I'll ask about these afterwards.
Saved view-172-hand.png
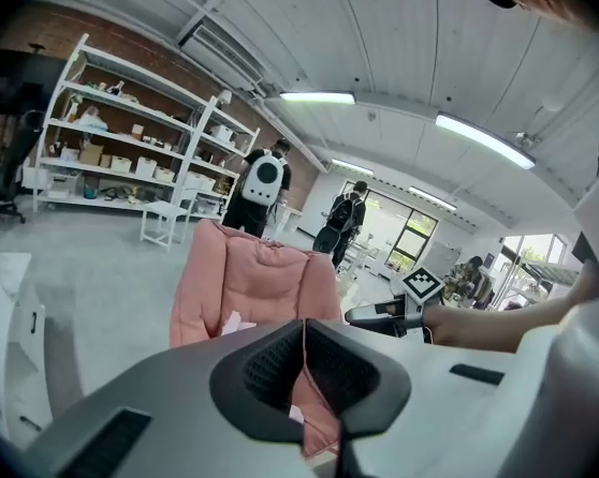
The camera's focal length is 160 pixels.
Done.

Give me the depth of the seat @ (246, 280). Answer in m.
0.65
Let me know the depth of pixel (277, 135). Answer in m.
4.12
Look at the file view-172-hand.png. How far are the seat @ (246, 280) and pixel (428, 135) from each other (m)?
3.38
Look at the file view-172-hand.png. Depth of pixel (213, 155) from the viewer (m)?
2.94
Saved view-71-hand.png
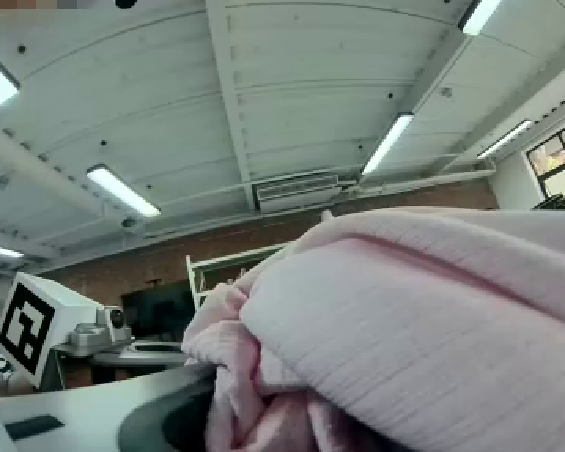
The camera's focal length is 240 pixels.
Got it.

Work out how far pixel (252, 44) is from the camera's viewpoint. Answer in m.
1.70
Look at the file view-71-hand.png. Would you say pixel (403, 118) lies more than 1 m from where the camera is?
yes
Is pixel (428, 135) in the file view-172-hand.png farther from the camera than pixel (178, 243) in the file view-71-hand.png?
no
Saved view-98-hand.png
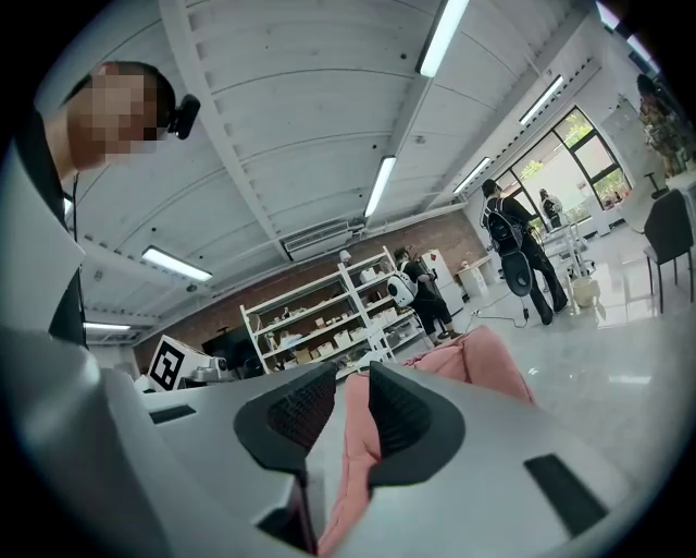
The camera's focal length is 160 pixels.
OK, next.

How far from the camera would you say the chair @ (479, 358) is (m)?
0.52
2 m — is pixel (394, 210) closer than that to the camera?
no
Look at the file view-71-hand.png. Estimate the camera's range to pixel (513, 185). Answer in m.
4.12
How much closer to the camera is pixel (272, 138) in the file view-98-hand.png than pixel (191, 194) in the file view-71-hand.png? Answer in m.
2.52
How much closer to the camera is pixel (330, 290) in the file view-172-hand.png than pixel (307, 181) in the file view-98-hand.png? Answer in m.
1.39
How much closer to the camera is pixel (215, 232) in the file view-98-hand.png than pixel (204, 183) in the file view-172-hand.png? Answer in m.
0.52
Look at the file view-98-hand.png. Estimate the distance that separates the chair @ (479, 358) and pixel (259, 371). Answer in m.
2.95
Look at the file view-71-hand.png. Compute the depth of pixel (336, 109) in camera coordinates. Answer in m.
2.70
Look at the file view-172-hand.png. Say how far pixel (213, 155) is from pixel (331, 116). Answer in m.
2.65
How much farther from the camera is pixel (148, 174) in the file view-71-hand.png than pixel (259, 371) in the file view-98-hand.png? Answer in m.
0.66
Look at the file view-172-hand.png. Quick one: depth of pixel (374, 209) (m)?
5.29
